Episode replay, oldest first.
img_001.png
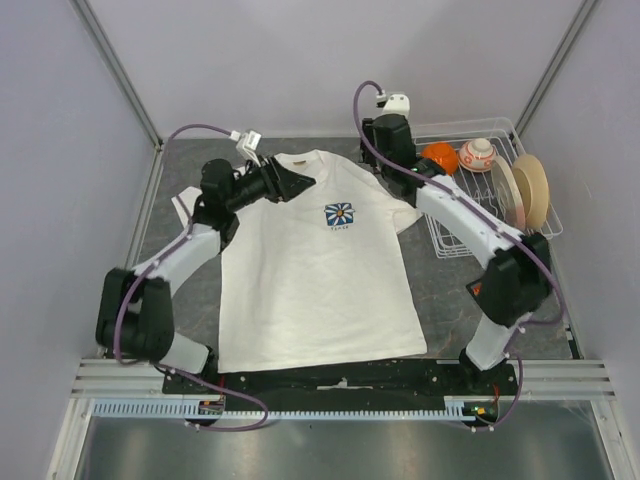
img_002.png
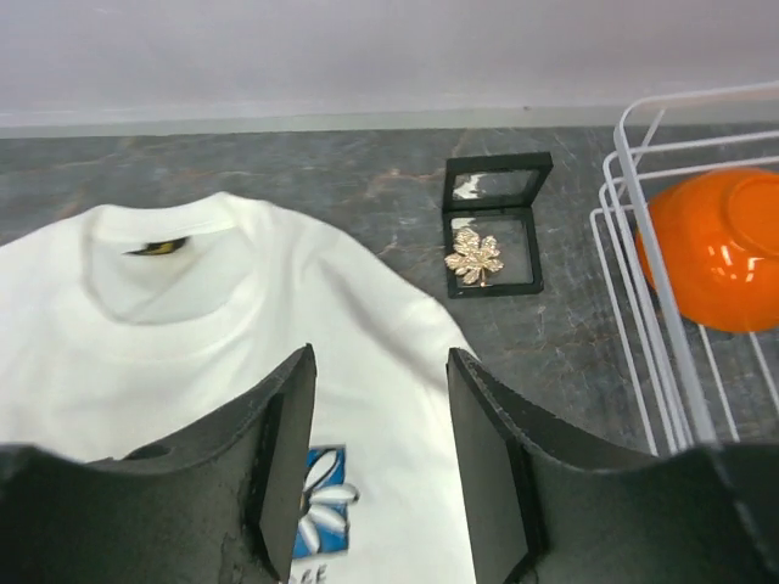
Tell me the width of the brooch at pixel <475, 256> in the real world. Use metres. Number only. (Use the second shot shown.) 0.043
